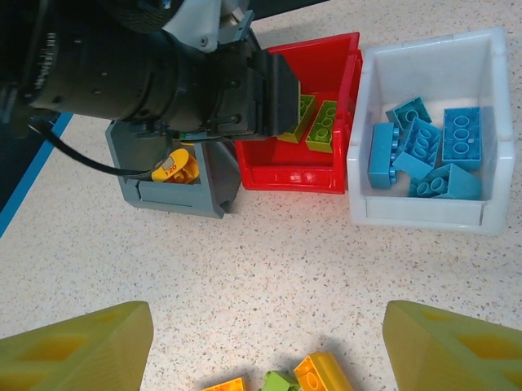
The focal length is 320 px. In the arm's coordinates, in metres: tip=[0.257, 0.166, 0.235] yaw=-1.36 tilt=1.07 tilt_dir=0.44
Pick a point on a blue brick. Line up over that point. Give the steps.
Blue brick: pixel (385, 142)
Where the gripper would land: (370, 371)
Error right in the image ~ 0.056 m
Error up in the image ~ 0.201 m
Image right, in the arm's axes = (cos(yaw), sin(yaw)) = (cos(-1.36), sin(-1.36)) = (0.209, -0.978)
Image up, in the arm's axes = (-sin(yaw), cos(yaw)) = (0.978, 0.209)
Move = error right * image right + error up * image up = 0.056 * (0.209, -0.978) + 0.201 * (0.978, 0.209) = (0.208, -0.013) m
Target = tip + move = (0.257, 0.166) + (0.208, -0.013) = (0.465, 0.153) m
Distance to move = sqrt(0.208**2 + (-0.013)**2) = 0.208 m
Lined up before moving (within 0.02 m)? 0.208 >= 0.02, so no
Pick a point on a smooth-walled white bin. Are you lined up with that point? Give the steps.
Smooth-walled white bin: pixel (459, 69)
Where the gripper would land: (370, 371)
Error right in the image ~ 0.141 m
Error up in the image ~ 0.258 m
Image right, in the arm's axes = (cos(yaw), sin(yaw)) = (cos(-1.36), sin(-1.36)) = (0.209, -0.978)
Image up, in the arm's axes = (-sin(yaw), cos(yaw)) = (0.978, 0.209)
Move = error right * image right + error up * image up = 0.141 * (0.209, -0.978) + 0.258 * (0.978, 0.209) = (0.282, -0.084) m
Target = tip + move = (0.257, 0.166) + (0.282, -0.084) = (0.539, 0.082) m
Distance to move = sqrt(0.282**2 + (-0.084)**2) = 0.294 m
Lined up (within 0.02 m)? 0.294 >= 0.02, so no
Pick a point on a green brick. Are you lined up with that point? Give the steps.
Green brick: pixel (320, 138)
Where the gripper would land: (370, 371)
Error right in the image ~ -0.010 m
Error up in the image ~ 0.238 m
Image right, in the arm's axes = (cos(yaw), sin(yaw)) = (cos(-1.36), sin(-1.36)) = (0.209, -0.978)
Image up, in the arm's axes = (-sin(yaw), cos(yaw)) = (0.978, 0.209)
Move = error right * image right + error up * image up = -0.010 * (0.209, -0.978) + 0.238 * (0.978, 0.209) = (0.231, 0.060) m
Target = tip + move = (0.257, 0.166) + (0.231, 0.060) = (0.488, 0.226) m
Distance to move = sqrt(0.231**2 + 0.060**2) = 0.239 m
Lined up (within 0.02 m)? 0.239 >= 0.02, so no
